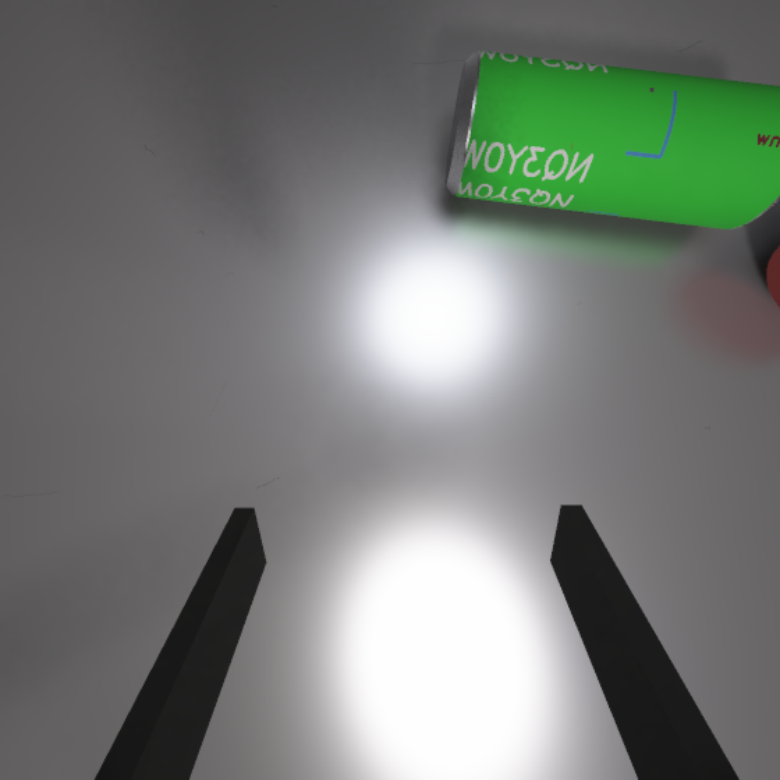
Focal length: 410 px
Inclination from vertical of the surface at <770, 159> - 62 degrees
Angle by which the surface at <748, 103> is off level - 12 degrees
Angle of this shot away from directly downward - 1 degree
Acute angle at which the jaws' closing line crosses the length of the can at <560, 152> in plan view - 8 degrees
